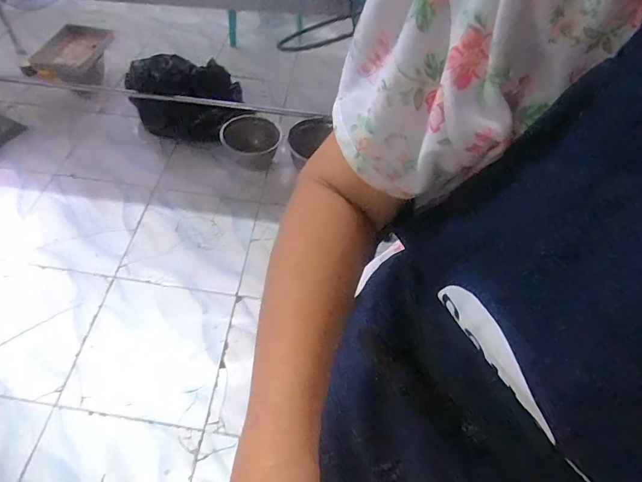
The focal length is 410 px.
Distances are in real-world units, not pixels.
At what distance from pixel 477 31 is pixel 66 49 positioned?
90.88 inches

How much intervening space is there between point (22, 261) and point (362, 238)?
56.44 inches

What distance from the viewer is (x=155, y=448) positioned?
1015mm

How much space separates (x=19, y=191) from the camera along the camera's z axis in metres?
1.459

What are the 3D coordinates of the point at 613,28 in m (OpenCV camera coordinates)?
(0.103, -0.076, 0.158)

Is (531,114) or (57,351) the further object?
(57,351)

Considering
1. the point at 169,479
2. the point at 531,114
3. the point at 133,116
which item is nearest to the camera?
the point at 531,114

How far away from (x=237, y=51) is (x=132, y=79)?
621 millimetres

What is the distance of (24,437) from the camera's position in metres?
0.988

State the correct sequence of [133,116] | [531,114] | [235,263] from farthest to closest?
[133,116] > [235,263] > [531,114]

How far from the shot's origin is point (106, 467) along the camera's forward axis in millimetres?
971

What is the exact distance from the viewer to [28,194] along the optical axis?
142.2 cm

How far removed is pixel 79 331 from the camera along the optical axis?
1.203 meters

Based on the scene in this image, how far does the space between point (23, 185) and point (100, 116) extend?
0.436 m

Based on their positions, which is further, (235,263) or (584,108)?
(235,263)

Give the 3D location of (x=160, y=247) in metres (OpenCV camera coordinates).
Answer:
(-0.554, 0.024, 1.379)

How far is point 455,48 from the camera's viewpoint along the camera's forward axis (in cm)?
18.8

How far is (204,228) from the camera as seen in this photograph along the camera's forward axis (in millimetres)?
1449

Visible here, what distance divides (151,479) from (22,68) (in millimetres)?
1987

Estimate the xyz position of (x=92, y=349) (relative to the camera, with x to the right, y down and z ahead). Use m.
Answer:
(-0.659, 0.311, 1.133)

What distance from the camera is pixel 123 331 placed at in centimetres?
117.4

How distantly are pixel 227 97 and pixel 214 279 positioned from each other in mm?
880
